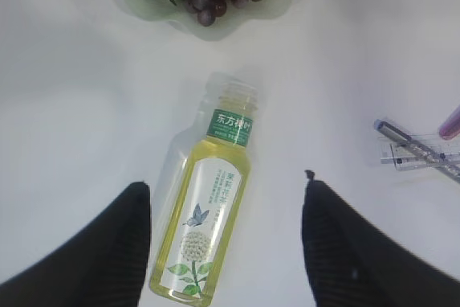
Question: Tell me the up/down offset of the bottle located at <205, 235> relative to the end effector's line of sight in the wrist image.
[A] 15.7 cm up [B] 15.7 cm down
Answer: B

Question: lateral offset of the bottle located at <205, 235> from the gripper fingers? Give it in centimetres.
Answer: 1.7 cm to the left

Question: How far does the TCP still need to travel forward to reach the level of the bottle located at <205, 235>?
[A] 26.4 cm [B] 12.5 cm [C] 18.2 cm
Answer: C

